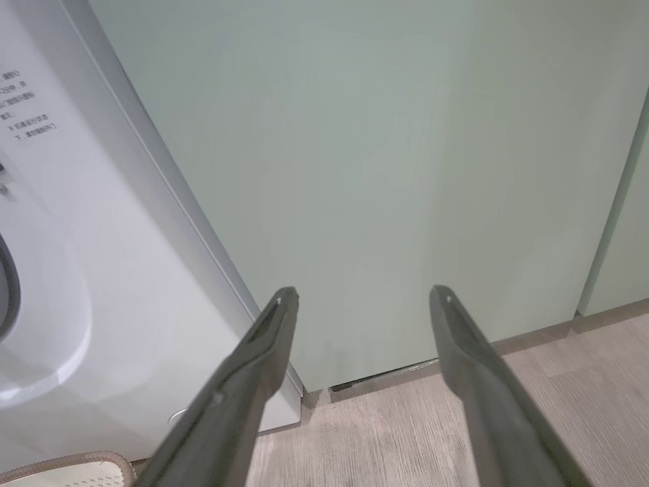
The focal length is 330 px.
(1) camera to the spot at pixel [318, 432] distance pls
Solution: Looks like 0.529 m.
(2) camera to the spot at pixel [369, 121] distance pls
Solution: Looks like 0.275 m.
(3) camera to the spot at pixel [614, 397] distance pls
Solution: Looks like 0.435 m.
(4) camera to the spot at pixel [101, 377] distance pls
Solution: Looks like 0.403 m.
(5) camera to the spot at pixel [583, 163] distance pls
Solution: Looks like 0.315 m.
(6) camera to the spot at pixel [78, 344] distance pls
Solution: Looks like 0.383 m.
